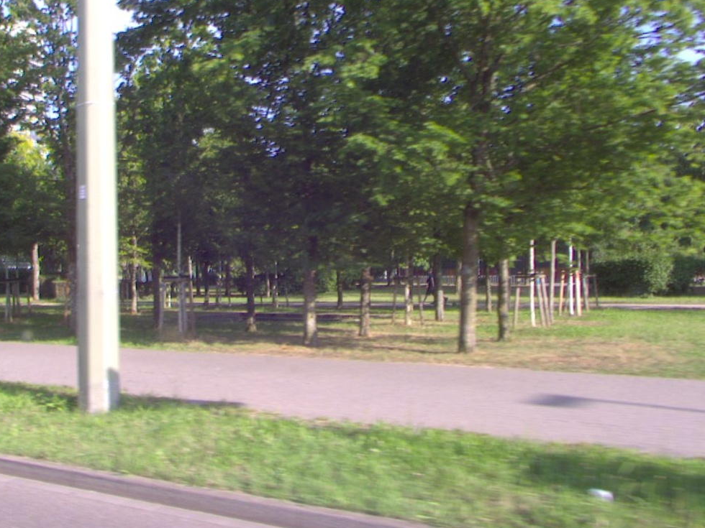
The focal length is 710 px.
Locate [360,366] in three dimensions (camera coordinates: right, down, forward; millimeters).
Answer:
(102, 1415, 10267)

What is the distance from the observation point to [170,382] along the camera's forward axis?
8.93 metres

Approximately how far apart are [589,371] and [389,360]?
279 cm

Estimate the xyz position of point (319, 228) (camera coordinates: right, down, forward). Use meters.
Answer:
(-0.59, -0.56, 11.86)

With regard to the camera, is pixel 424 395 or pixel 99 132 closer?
pixel 99 132

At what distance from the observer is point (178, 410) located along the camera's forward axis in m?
7.01

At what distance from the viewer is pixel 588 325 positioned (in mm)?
19697

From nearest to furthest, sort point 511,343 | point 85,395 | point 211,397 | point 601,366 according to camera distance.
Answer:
1. point 85,395
2. point 211,397
3. point 601,366
4. point 511,343

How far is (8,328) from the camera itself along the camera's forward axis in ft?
56.3

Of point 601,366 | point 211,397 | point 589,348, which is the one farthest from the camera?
point 589,348

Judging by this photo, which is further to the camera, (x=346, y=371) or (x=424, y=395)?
(x=346, y=371)

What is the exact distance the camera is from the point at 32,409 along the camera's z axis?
285 inches

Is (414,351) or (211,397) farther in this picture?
(414,351)

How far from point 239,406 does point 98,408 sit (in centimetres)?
148

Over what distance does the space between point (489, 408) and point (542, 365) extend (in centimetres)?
337

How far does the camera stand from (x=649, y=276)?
120 feet

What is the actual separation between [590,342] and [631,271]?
24084mm

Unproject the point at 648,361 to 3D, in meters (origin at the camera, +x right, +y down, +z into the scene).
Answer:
(4.33, 1.41, 11.26)

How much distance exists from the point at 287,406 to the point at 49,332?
10966 mm

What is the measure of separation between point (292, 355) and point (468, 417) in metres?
5.11

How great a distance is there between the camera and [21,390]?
816 centimetres

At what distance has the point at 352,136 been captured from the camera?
11038 millimetres

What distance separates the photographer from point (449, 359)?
10.9 meters
